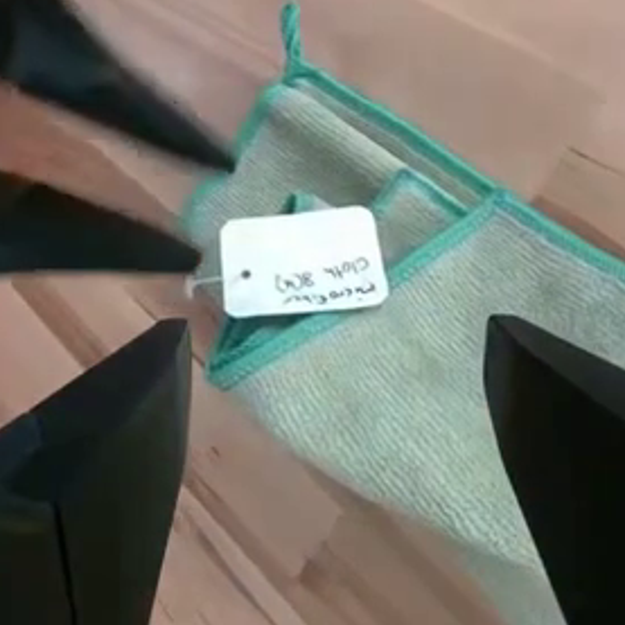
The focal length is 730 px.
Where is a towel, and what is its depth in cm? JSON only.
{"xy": [357, 380], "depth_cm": 27.8}
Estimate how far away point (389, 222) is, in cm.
28.5
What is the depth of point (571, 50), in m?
0.263
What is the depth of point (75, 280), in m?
0.367
